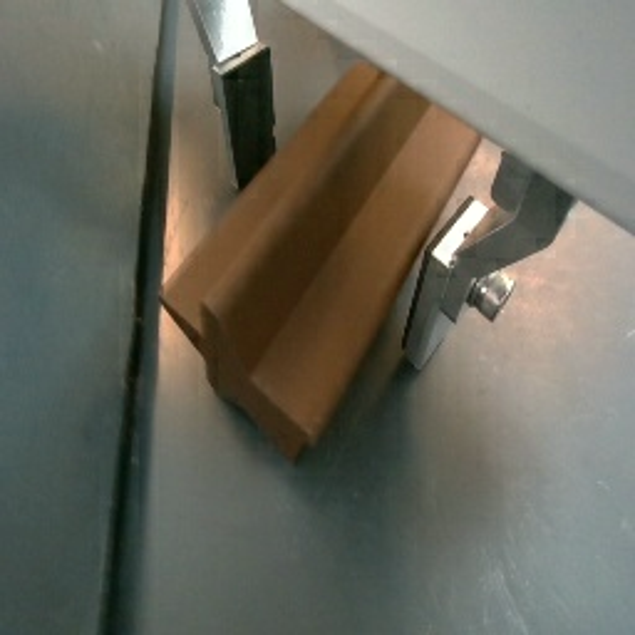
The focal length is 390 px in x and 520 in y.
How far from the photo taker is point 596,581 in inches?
4.09

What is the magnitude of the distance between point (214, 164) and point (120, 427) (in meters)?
0.100

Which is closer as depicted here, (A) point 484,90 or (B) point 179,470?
(A) point 484,90

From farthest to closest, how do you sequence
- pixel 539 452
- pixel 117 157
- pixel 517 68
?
pixel 117 157
pixel 539 452
pixel 517 68

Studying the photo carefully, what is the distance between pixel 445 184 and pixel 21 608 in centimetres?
14.6

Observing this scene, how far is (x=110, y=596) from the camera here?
10.3 centimetres

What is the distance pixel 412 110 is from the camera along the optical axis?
0.140 meters

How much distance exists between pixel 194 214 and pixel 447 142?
0.103 metres

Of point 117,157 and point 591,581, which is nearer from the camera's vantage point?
point 591,581

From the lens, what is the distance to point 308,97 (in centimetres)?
19.5

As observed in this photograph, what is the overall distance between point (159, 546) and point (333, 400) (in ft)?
0.205

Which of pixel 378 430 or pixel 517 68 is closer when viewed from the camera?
pixel 517 68

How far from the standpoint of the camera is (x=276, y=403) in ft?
0.305

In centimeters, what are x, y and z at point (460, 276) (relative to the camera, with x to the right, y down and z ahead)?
(4.2, -0.9, 10.9)

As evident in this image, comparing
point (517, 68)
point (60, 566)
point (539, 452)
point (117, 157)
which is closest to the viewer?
point (517, 68)

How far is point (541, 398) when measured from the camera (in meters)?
0.126

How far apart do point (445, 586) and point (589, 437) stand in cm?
5.9

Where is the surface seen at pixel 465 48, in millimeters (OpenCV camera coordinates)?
(26, -33, 63)

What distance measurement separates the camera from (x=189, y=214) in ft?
0.541

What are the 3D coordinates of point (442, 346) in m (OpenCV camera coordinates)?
(0.046, 0.008, 0.135)

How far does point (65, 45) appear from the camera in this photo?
0.510 ft

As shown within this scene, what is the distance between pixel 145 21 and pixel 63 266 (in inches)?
5.13

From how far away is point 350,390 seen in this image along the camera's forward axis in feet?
0.424
